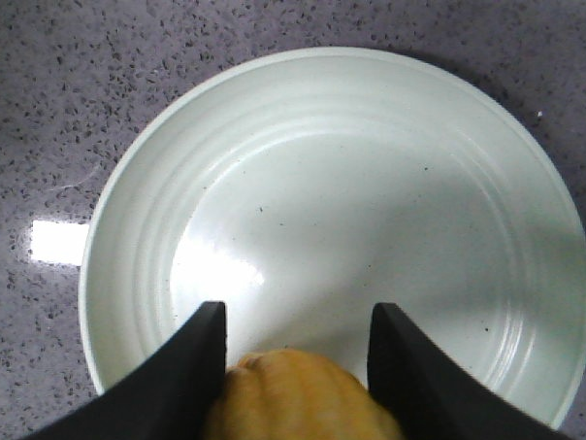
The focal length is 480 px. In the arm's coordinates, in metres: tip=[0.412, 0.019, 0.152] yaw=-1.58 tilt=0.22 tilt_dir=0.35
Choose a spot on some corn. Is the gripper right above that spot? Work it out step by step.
Corn: pixel (289, 408)
Spot straight below the gripper: (300, 338)
Gap right in the image: about 0.000 m
Gap up in the image: about 0.000 m
Image right, in the arm's axes = (cos(yaw), sin(yaw)) = (cos(-1.58), sin(-1.58)) = (-0.009, -1.000)
Image up, in the arm's axes = (-sin(yaw), cos(yaw)) = (1.000, -0.009)
Move = gap right * image right + gap up * image up = 0.000 * (-0.009, -1.000) + 0.000 * (1.000, -0.009) = (0.000, 0.000) m
Goal = tip + move = (0.412, 0.019) + (0.000, 0.000) = (0.412, 0.019) m
Length of the move = sqrt(0.000^2 + 0.000^2) = 0.000 m
Lined up (within 0.02 m)? 0.000 < 0.02, so yes
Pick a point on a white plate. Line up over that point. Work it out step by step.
White plate: pixel (315, 185)
Spot straight below the gripper: (300, 338)
Gap right in the image: about 0.001 m
Gap up in the image: about 0.030 m
Image right, in the arm's axes = (cos(yaw), sin(yaw)) = (cos(-1.58), sin(-1.58)) = (-0.009, -1.000)
Image up, in the arm's axes = (-sin(yaw), cos(yaw)) = (1.000, -0.009)
Move = gap right * image right + gap up * image up = 0.001 * (-0.009, -1.000) + 0.030 * (1.000, -0.009) = (0.030, -0.001) m
Goal = tip + move = (0.412, 0.019) + (0.030, -0.001) = (0.442, 0.018) m
Length of the move = sqrt(0.030^2 + (-0.001)^2) = 0.030 m
Lined up already (within 0.02 m)? 0.030 >= 0.02, so no
